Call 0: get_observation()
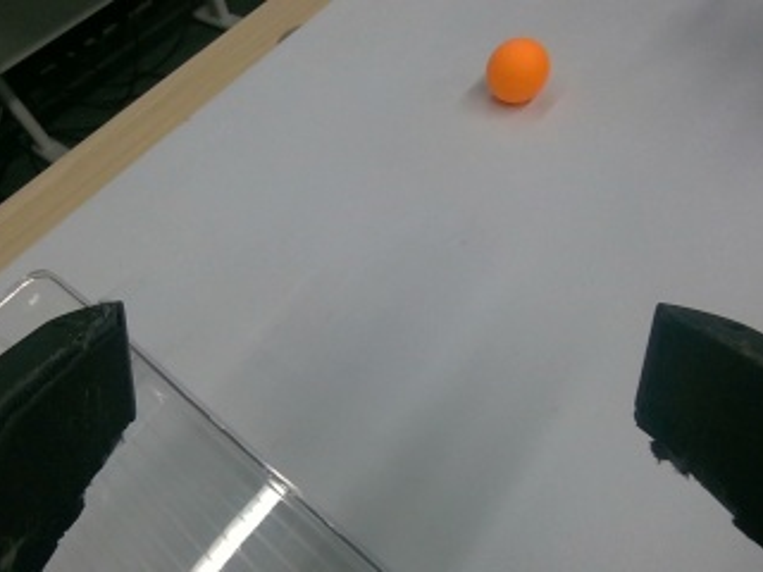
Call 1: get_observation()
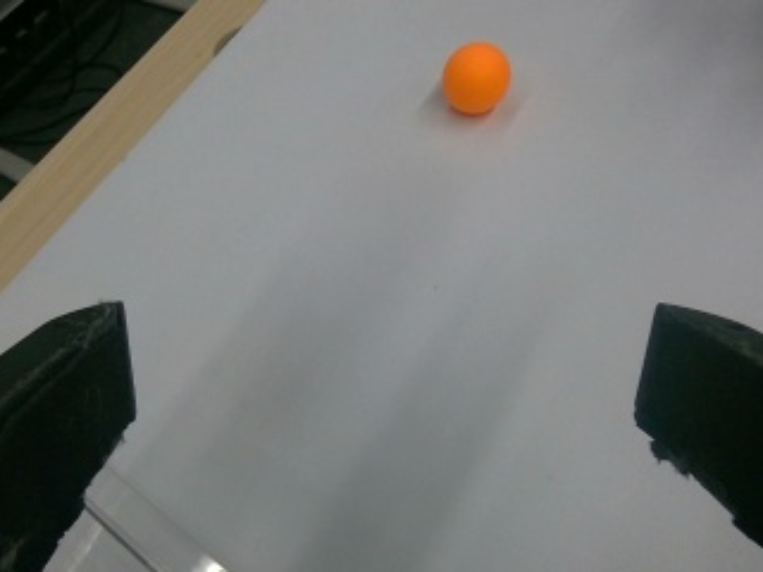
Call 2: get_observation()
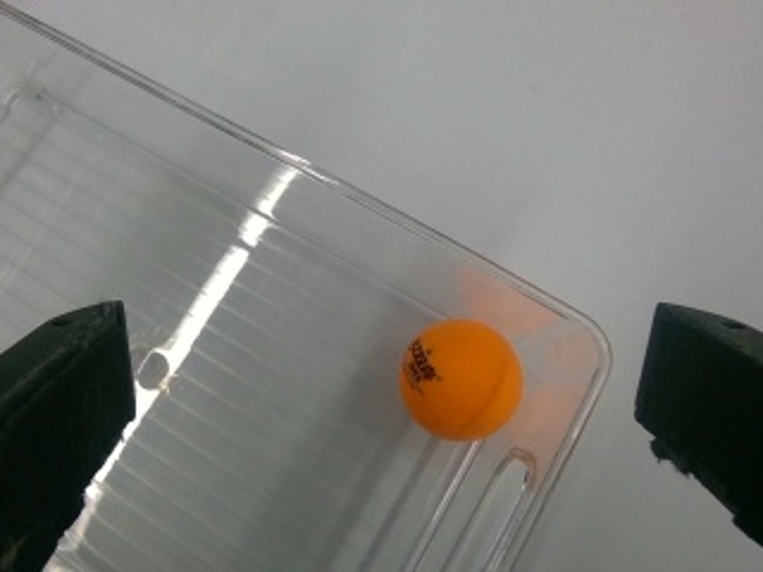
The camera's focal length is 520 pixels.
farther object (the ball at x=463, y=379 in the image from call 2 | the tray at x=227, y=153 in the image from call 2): the tray
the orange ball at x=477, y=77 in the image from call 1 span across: 0.040 metres
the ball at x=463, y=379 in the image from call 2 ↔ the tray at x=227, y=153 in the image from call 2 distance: 0.144 metres
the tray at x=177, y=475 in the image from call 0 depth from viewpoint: 0.254 metres
